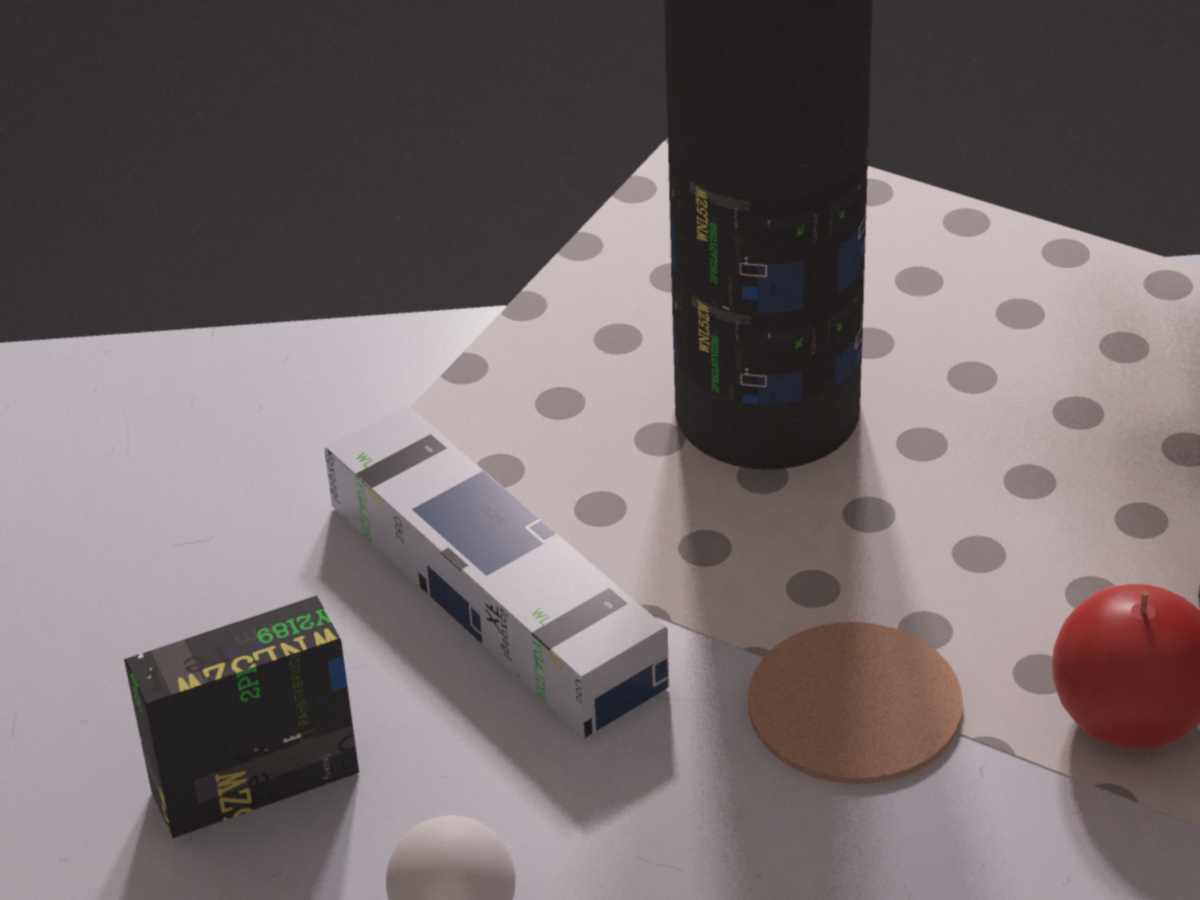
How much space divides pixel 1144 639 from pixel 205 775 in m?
0.383

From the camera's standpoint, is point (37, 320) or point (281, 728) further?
point (37, 320)

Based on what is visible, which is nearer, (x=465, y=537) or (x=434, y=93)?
(x=465, y=537)

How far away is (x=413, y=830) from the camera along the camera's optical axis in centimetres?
113.6

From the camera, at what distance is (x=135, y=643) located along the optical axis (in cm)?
128.1

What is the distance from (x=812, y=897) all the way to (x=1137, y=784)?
0.483 feet

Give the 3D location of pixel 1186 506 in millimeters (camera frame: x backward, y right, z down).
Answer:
(-1321, 266, 26)

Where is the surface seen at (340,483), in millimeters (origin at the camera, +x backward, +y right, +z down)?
(-1320, -118, 15)

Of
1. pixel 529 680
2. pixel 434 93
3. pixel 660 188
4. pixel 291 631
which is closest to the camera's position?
pixel 291 631

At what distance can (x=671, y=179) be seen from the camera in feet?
4.203

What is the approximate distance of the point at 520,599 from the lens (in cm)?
123.9

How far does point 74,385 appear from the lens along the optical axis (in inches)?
55.71

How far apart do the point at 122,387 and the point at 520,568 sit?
0.875ft

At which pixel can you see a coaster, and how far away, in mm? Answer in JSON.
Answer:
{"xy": [855, 703], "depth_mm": 1232}

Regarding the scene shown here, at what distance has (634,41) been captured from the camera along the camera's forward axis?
10.572 feet

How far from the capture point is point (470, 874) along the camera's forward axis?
111.7 cm

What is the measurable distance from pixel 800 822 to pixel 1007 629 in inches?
5.64

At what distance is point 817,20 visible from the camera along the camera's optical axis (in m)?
1.197
